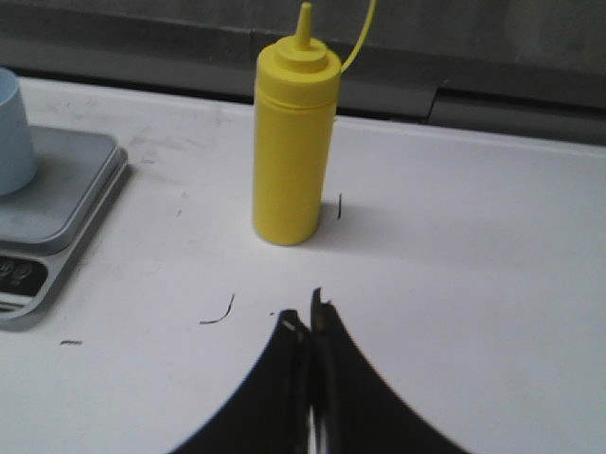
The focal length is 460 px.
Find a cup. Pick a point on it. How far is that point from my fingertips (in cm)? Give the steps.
Where the fingertips would meet: pixel (311, 343), depth ≈ 11.7 cm
Cup: pixel (17, 158), depth ≈ 37.9 cm
Ahead = object depth - fingertip depth = 37.9 - 11.7 = 26.2 cm
Right of the fingertips ≈ -23.0 cm
Down from the fingertips ≈ -7.8 cm
Total distance = √(ahead² + right² + down²) = √(26.2² + (-23.0)² + (-7.8)²) = 35.7 cm
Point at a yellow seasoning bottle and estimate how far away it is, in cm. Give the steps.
Pixel: (297, 68)
Opposite edges: (256, 118), (331, 127)
Apparent span = √((331 - 256)² + (127 - 118)²) = 76 px
Real span ≈ 5.7 cm
Depth = focal length × real span / apparent span = 460 × 5.7 / 76 = 34.5 cm
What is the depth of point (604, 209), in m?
0.509
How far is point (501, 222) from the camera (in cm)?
48.1
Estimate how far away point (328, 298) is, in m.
0.395
